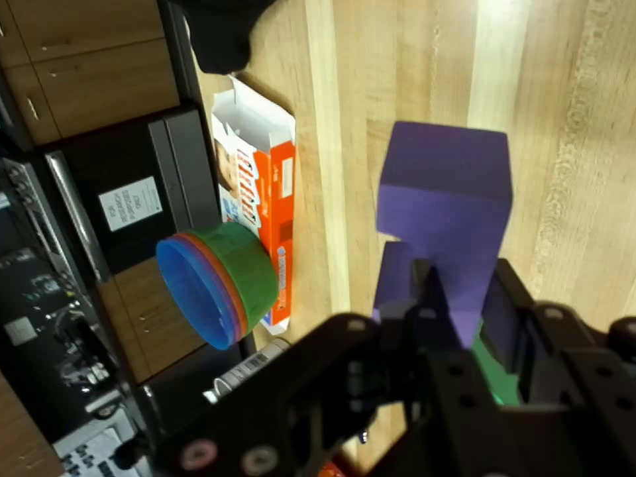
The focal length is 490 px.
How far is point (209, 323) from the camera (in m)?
0.493
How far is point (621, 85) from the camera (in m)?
0.207
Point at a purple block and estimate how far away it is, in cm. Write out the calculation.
Pixel: (446, 179)
Endpoints: (376, 218), (501, 244)
Size in the image = sqrt((501 - 376)^2 + (244 - 218)^2) = 128 px
Physical size: about 4.0 cm
Depth = focal length * physical size / size in the image = 490 * 4.0 / 128 = 15.3 cm
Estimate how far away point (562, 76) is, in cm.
22.2
